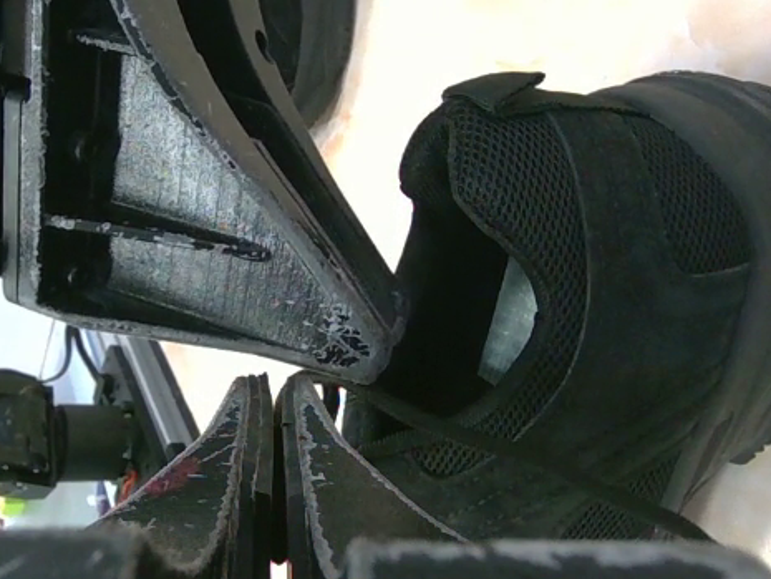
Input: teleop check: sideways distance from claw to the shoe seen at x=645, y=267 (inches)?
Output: 3.1 in right
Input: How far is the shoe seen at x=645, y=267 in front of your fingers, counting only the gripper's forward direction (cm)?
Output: 2.1 cm
